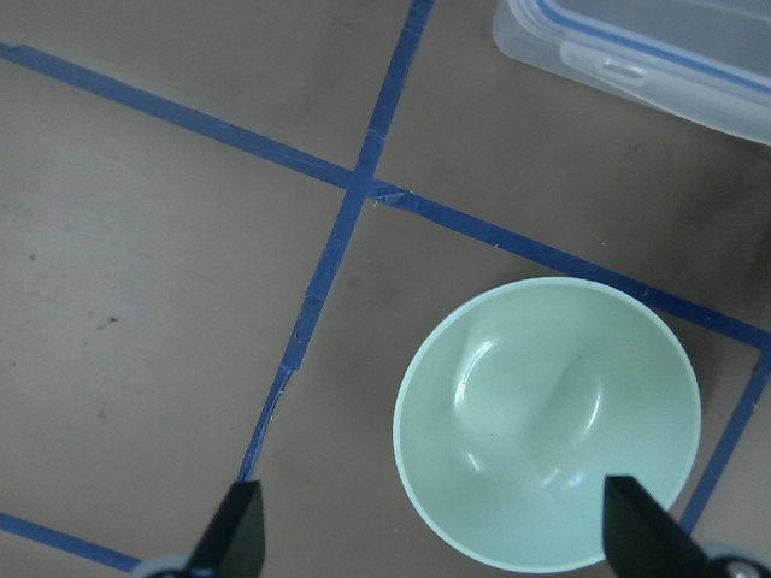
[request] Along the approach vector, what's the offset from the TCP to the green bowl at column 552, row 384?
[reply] 13.4 centimetres
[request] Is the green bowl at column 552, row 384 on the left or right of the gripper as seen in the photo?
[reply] Right
